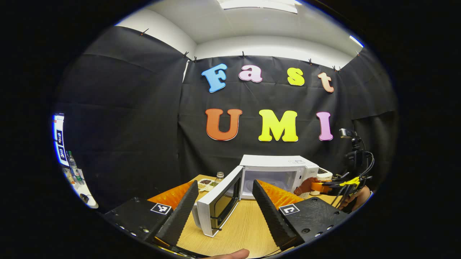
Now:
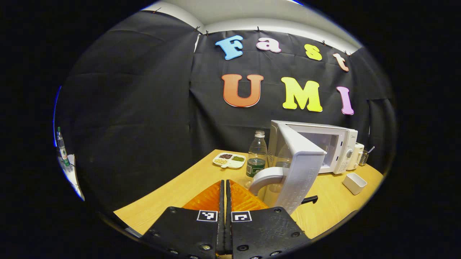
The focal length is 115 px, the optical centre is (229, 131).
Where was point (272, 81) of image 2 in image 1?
[250, 114]
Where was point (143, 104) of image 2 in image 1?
[139, 135]
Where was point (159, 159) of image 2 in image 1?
[152, 180]
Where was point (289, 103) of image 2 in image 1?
[265, 136]
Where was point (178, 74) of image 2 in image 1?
[168, 108]
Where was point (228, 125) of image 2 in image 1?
[209, 154]
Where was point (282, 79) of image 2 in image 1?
[260, 112]
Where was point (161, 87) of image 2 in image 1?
[153, 121]
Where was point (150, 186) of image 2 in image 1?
hidden
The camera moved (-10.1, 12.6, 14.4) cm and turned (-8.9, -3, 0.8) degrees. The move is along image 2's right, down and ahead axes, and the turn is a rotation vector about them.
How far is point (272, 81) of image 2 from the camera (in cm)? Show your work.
Same point in image 1: (250, 114)
Lens distortion: too large to triangulate
Depth by eye: about 74.8 cm
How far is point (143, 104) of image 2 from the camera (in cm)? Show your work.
Same point in image 1: (139, 135)
Lens distortion: too large to triangulate
Depth by eye: about 52.1 cm
